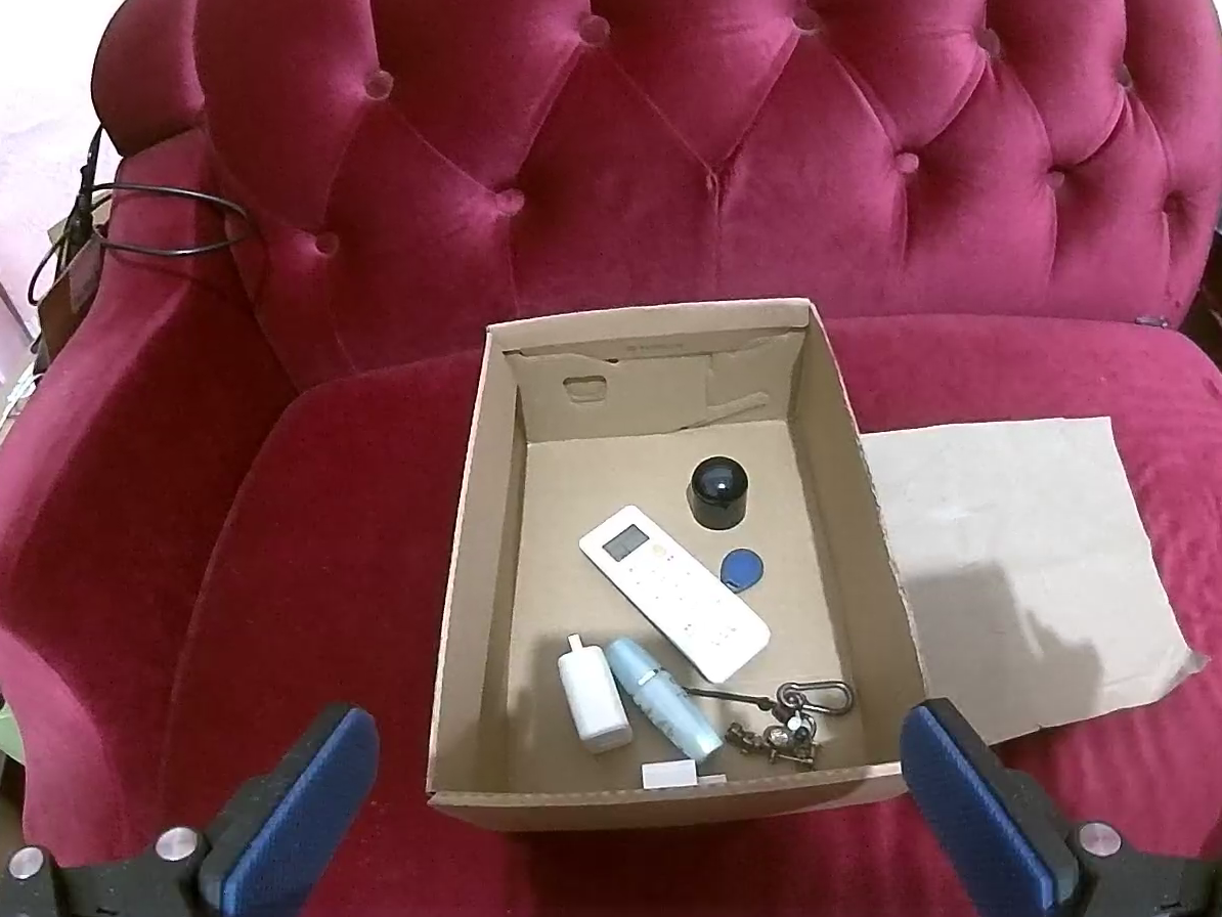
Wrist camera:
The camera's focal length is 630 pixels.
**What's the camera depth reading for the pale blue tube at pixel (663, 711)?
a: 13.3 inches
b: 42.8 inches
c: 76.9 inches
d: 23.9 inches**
a

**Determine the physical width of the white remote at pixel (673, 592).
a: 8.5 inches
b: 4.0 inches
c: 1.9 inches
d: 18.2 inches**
c

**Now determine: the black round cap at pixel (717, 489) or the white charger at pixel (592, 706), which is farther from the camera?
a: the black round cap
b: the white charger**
a

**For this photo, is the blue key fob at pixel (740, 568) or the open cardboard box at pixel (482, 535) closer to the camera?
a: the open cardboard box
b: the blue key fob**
a

